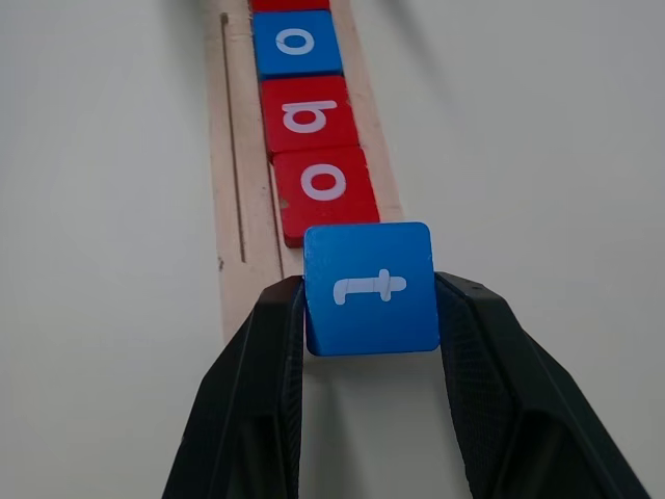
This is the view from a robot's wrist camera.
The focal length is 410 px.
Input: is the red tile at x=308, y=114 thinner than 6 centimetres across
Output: yes
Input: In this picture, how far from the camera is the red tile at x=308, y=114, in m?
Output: 0.132 metres or so.
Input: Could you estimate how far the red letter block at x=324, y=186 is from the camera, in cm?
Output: Depth: 12.2 centimetres.
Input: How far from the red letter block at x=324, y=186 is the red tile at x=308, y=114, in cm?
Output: Close to 2.7 centimetres.
